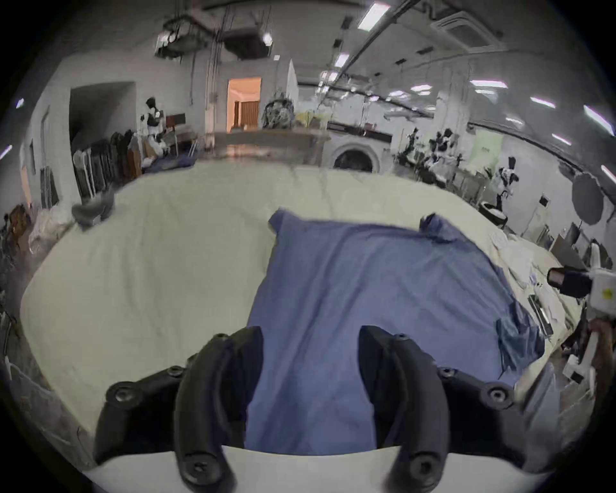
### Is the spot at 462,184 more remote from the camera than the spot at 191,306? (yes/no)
Yes.

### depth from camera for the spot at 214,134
It's roughly 1021 millimetres from the lens.

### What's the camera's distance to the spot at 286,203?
The camera is 504 millimetres from the spot at 286,203.

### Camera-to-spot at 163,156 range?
Its depth is about 2427 millimetres.

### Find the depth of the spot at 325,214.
About 477 millimetres from the camera.

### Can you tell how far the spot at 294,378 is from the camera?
That's 176 millimetres.

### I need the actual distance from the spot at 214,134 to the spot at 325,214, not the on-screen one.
I'd say 1137 millimetres.

